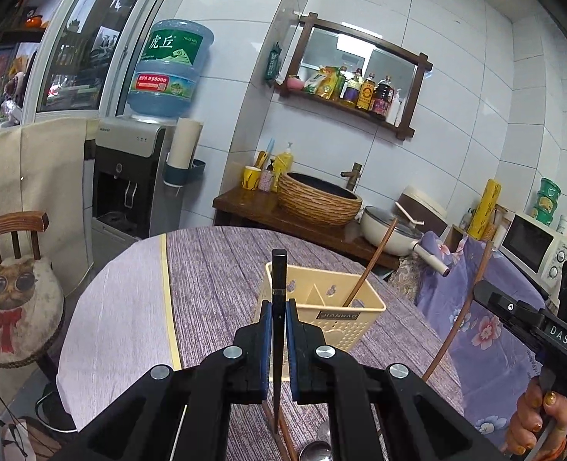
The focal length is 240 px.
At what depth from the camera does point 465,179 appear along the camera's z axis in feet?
3.651

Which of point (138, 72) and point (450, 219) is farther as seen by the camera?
point (450, 219)

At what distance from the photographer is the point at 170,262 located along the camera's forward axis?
0.435 meters

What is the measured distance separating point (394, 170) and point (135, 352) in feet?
4.396

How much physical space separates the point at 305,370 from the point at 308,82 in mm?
1254

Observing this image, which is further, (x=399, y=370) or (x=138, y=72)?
(x=138, y=72)

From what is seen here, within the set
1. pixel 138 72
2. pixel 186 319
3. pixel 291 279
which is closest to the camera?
pixel 291 279

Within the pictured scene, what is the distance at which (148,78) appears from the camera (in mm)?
579

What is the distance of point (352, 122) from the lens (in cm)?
113.6

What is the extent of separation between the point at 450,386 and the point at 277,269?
0.505 meters

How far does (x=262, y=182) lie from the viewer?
116.9 centimetres

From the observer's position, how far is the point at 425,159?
3.705 feet

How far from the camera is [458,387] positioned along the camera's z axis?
31.2 cm

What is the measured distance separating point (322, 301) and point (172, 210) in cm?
82.1

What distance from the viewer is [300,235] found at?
0.890 metres

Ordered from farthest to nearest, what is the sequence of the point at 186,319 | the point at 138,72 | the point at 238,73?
the point at 238,73
the point at 138,72
the point at 186,319

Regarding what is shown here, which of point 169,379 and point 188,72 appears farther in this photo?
point 188,72

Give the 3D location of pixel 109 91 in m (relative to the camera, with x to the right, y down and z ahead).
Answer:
(-0.684, -0.573, 0.629)

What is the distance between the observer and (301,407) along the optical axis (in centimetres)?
24.7

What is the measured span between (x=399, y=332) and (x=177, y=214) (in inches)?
37.29

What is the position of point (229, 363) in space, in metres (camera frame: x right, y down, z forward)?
(-0.018, 0.045, 0.070)

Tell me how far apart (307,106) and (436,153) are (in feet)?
2.540

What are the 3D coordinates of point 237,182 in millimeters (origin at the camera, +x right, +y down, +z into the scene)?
(-221, -234, 1129)
